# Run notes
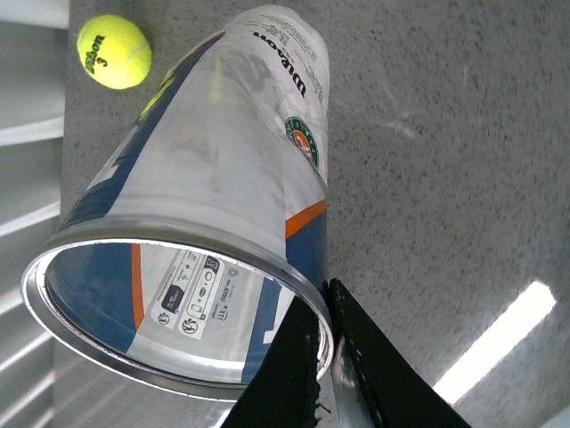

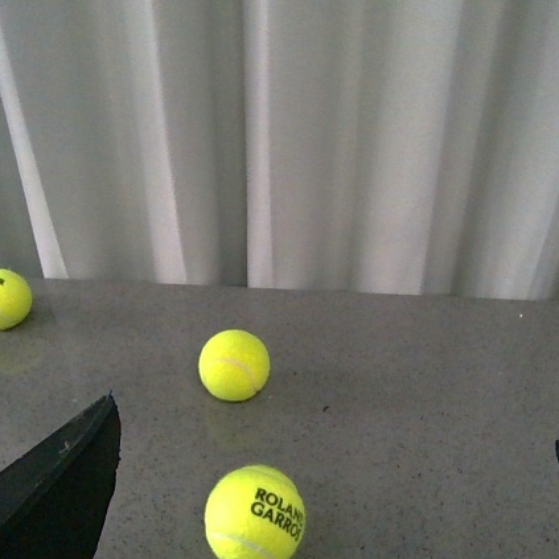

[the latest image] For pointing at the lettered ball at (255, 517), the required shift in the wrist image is down.
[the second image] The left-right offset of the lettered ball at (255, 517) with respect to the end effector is 1 in to the left.
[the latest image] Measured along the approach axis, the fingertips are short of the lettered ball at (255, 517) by 5 in.
